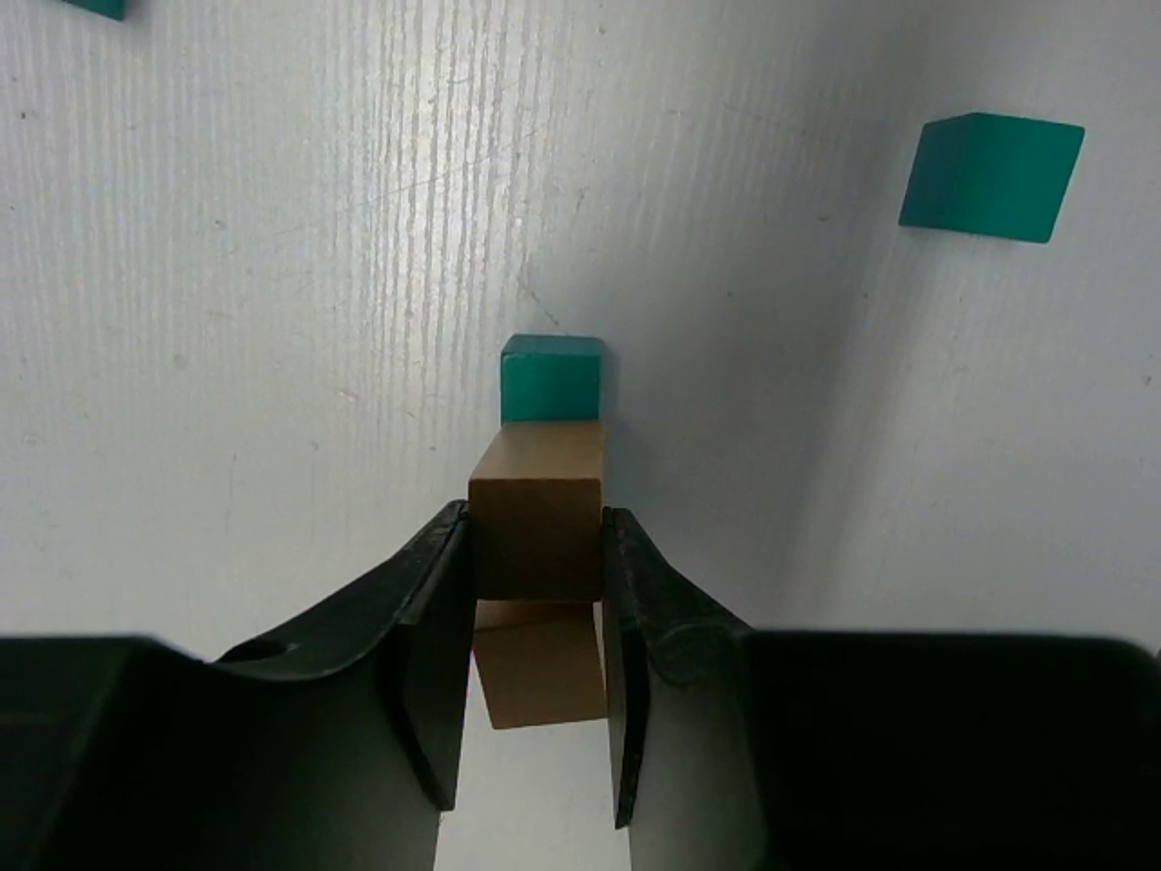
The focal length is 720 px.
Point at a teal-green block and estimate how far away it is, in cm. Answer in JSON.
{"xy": [989, 173], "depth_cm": 15.5}
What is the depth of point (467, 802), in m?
0.249
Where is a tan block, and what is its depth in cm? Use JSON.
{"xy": [534, 489], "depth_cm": 12.9}
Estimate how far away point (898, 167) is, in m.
0.177
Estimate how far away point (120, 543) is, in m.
0.220
